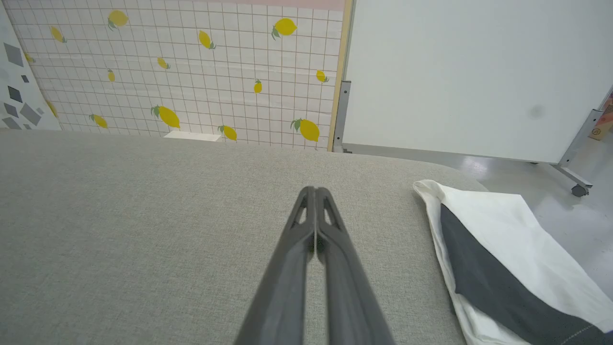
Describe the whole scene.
A dark two-fingered gripper reaches over a mostly bare grey surface, with a white and dark grey cloth lying at the right. Behind it stand a white panel with a grid and yellow lemons and a plain whiteboard-like panel on a metal frame.
Depth of the point near [507, 239] from the viewer? [mm]
256 mm
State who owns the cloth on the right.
The photo doesn't show who owns the cloth.
How far does point [212, 88] lie from the point of view of this shot? [mm]
908 mm
Are the camera and point [509, 104] less than 600 mm apart?
no
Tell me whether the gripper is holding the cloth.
No, it isn't.
